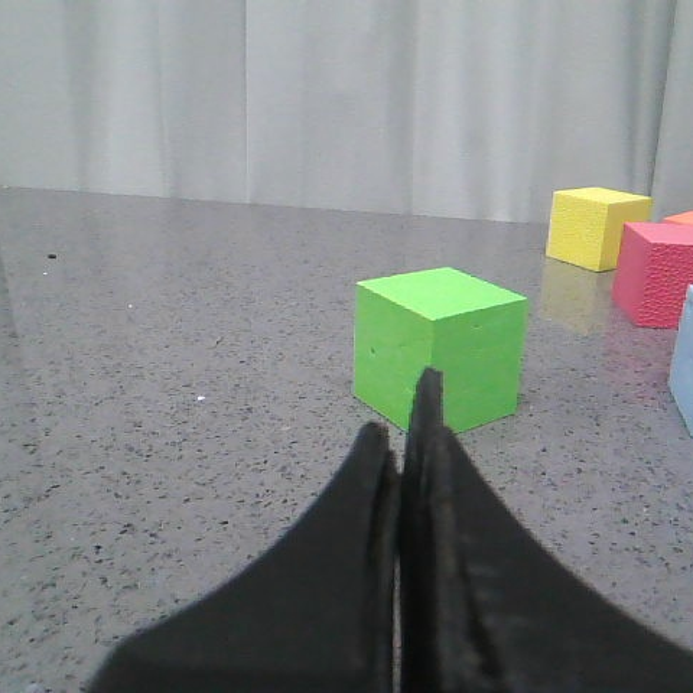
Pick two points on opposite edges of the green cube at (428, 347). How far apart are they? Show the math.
Physical size ≈ 8.3 cm
Endpoints: (353, 344), (523, 353)
Size in the image = √((523 − 353)² + (353 − 344)²) = 170 px
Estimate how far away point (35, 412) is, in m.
0.329
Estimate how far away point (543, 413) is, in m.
0.358
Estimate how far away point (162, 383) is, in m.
0.365
